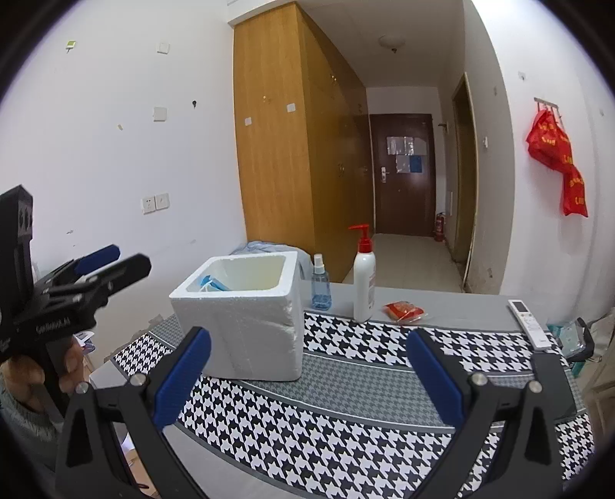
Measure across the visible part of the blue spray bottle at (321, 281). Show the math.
Physical span ≈ 13.3 cm
Edges: (321, 254), (321, 310)
Span in the image = 310 - 254 = 56 px
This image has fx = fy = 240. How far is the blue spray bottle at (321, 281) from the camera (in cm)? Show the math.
Distance from the camera = focal length * physical span / span in the image = 240 * 13.3 / 56 = 57.0 cm
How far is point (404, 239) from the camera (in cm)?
355.2
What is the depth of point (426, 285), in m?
2.103
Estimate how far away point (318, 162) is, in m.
1.575
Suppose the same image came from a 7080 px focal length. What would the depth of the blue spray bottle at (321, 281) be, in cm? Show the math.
Distance from the camera = focal length * physical span / span in the image = 7080 * 13.3 / 56 = 1681.5 cm
